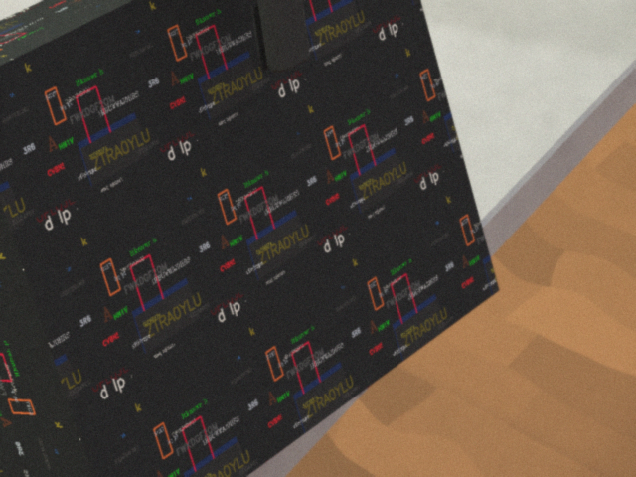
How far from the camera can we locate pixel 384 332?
86.0 cm

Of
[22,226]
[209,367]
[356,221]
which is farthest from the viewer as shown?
[356,221]

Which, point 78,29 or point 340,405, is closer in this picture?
point 78,29

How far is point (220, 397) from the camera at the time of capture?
795 millimetres

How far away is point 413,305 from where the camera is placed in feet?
2.863

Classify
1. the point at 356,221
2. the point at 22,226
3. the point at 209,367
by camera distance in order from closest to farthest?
the point at 22,226 → the point at 209,367 → the point at 356,221

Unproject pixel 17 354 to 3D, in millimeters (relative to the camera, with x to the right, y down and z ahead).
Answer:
(-96, 37, 752)

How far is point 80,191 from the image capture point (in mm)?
749

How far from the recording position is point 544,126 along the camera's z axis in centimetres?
103.5

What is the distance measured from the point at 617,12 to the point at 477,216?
225 mm

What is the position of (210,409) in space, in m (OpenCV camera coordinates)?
(-0.036, 0.058, 0.792)

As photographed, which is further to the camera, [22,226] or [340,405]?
[340,405]

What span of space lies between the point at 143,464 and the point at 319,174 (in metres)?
0.130

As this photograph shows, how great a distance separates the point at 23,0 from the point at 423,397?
744 mm

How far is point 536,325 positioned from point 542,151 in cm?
80.3

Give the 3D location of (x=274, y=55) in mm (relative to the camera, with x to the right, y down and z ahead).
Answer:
(-14, -60, 770)

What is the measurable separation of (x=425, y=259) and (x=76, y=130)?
180mm

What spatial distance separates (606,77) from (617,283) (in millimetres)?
804

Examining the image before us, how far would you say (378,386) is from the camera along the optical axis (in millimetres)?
1772

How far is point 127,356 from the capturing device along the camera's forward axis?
2.505ft

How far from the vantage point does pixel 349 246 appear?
846 millimetres

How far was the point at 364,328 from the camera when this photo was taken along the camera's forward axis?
2.793ft
